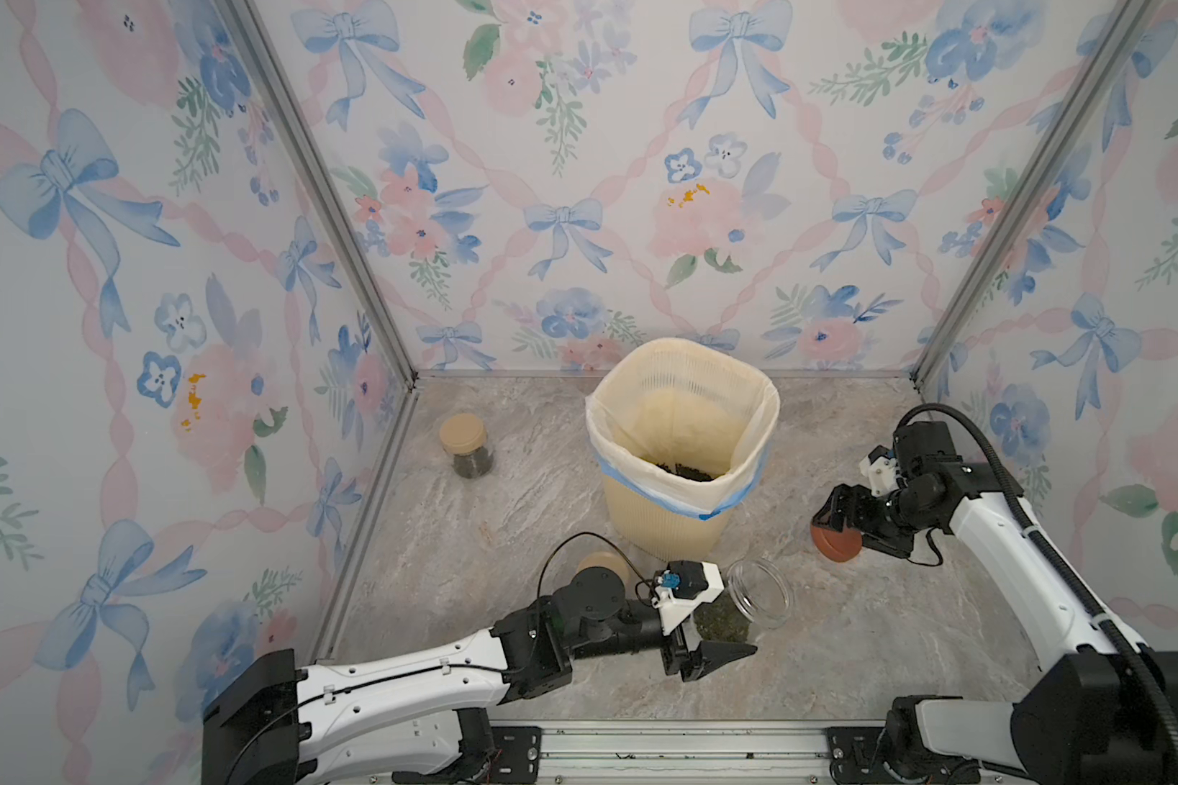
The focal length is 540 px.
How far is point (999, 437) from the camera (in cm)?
101.9
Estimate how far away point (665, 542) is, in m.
0.97
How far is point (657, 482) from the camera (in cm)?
71.9
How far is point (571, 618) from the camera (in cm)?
51.7
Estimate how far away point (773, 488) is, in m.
1.04
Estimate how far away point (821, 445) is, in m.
1.12
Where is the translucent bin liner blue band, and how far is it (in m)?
(683, 433), 0.997 m
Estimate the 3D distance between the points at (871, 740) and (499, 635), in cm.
56.9
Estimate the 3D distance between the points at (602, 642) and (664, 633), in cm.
7.8
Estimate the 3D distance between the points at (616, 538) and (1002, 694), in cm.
64.5
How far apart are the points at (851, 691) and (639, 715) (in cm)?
32.4
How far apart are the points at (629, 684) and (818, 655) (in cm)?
30.2
